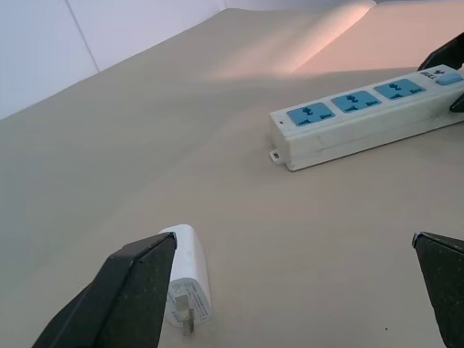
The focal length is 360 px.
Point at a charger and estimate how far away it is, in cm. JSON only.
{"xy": [189, 282], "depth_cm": 19.9}
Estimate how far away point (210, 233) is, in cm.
27.7
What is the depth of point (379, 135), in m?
0.311
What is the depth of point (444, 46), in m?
0.353
